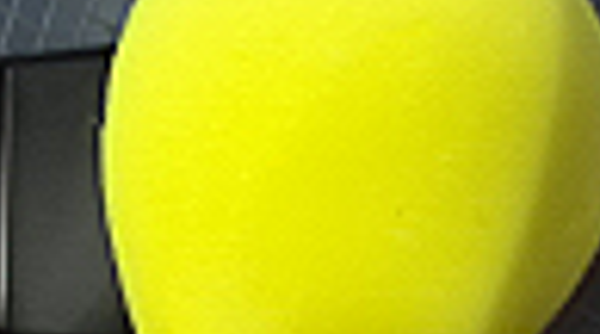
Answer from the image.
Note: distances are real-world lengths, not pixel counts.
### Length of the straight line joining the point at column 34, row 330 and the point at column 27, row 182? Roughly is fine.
5 inches

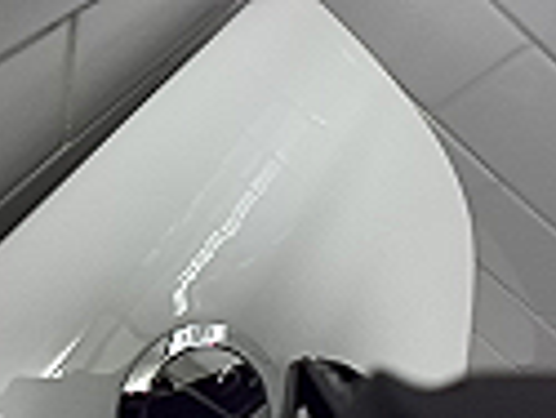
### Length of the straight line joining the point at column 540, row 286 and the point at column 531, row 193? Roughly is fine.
4 inches

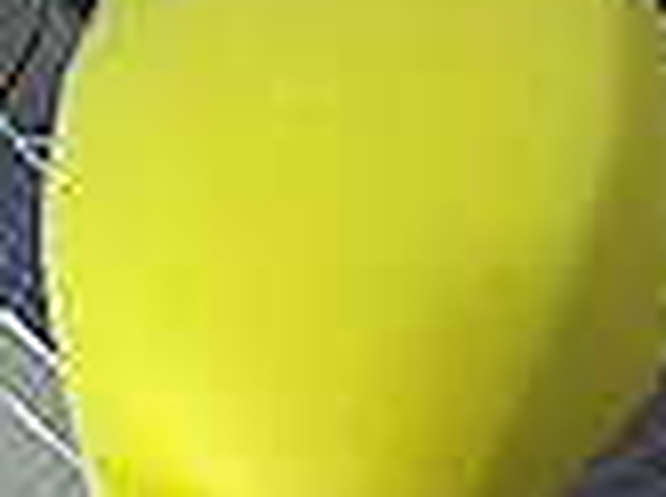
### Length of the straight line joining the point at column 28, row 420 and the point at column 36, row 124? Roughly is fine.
35 inches

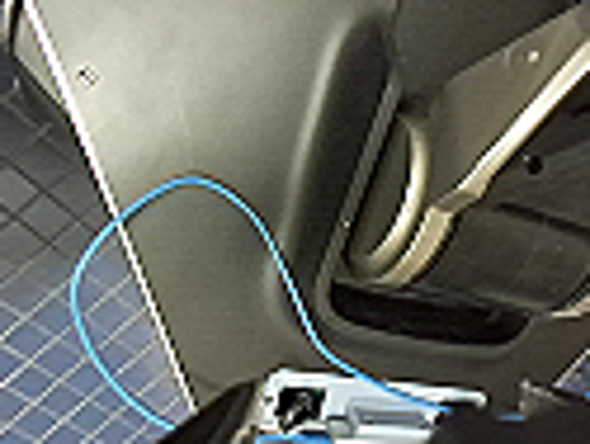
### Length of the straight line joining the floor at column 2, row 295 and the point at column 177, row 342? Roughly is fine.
17 inches

